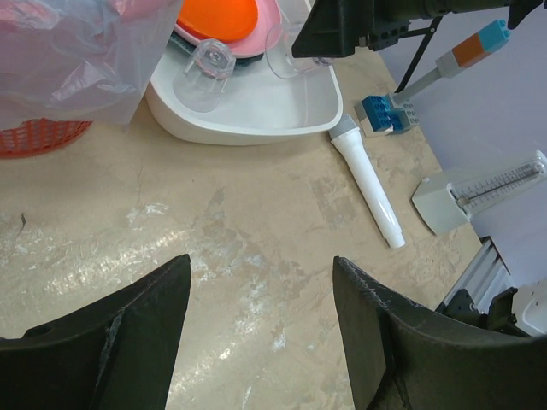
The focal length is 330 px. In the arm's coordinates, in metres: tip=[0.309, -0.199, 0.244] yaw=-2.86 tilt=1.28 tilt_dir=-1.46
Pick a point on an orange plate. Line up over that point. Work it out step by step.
Orange plate: at (225, 20)
Where the gripper would land: (148, 308)
Offset right in the picture ≈ 0.035 m
Offset up in the picture ≈ 0.382 m
Picture right, in the arm's axes = (cos(yaw), sin(yaw)) = (cos(-2.86), sin(-2.86)) = (-0.961, -0.278)
Picture up, in the arm's axes = (-sin(yaw), cos(yaw)) = (0.278, -0.961)
Move = offset right × picture right + offset up × picture up = 0.035 × (-0.961, -0.278) + 0.382 × (0.278, -0.961) = (0.073, -0.377) m
Target = tip + move = (0.309, -0.199) + (0.073, -0.377) = (0.382, -0.576) m
Distance to move = √(0.073² + (-0.377)²) = 0.384 m
Lined up to begin with (within 0.02 m)? 0.384 ≥ 0.02, so no
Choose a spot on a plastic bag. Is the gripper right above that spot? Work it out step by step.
Plastic bag: at (79, 60)
Where the gripper would land: (148, 308)
Offset right in the picture ≈ -0.090 m
Offset up in the picture ≈ 0.093 m
Picture right, in the arm's axes = (cos(yaw), sin(yaw)) = (cos(-2.86), sin(-2.86)) = (-0.961, -0.278)
Picture up, in the arm's axes = (-sin(yaw), cos(yaw)) = (0.278, -0.961)
Move = offset right × picture right + offset up × picture up = -0.090 × (-0.961, -0.278) + 0.093 × (0.278, -0.961) = (0.112, -0.064) m
Target = tip + move = (0.309, -0.199) + (0.112, -0.064) = (0.421, -0.263) m
Distance to move = √(0.112² + (-0.064)²) = 0.129 m
Lined up (within 0.02 m)? 0.129 ≥ 0.02, so no
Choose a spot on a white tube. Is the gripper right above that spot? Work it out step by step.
White tube: at (348, 143)
Where the gripper would land: (148, 308)
Offset right in the picture ≈ 0.259 m
Offset up in the picture ≈ 0.265 m
Picture right, in the arm's axes = (cos(yaw), sin(yaw)) = (cos(-2.86), sin(-2.86)) = (-0.961, -0.278)
Picture up, in the arm's axes = (-sin(yaw), cos(yaw)) = (0.278, -0.961)
Move = offset right × picture right + offset up × picture up = 0.259 × (-0.961, -0.278) + 0.265 × (0.278, -0.961) = (-0.175, -0.327) m
Target = tip + move = (0.309, -0.199) + (-0.175, -0.327) = (0.134, -0.526) m
Distance to move = √((-0.175)² + (-0.327)²) = 0.371 m
Lined up (within 0.02 m)? 0.371 ≥ 0.02, so no
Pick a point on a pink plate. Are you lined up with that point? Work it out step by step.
Pink plate: at (251, 46)
Where the gripper would land: (148, 308)
Offset right in the picture ≈ 0.079 m
Offset up in the picture ≈ 0.361 m
Picture right, in the arm's axes = (cos(yaw), sin(yaw)) = (cos(-2.86), sin(-2.86)) = (-0.961, -0.278)
Picture up, in the arm's axes = (-sin(yaw), cos(yaw)) = (0.278, -0.961)
Move = offset right × picture right + offset up × picture up = 0.079 × (-0.961, -0.278) + 0.361 × (0.278, -0.961) = (0.024, -0.369) m
Target = tip + move = (0.309, -0.199) + (0.024, -0.369) = (0.333, -0.568) m
Distance to move = √(0.024² + (-0.369)²) = 0.370 m
Lined up (within 0.02 m)? 0.370 ≥ 0.02, so no
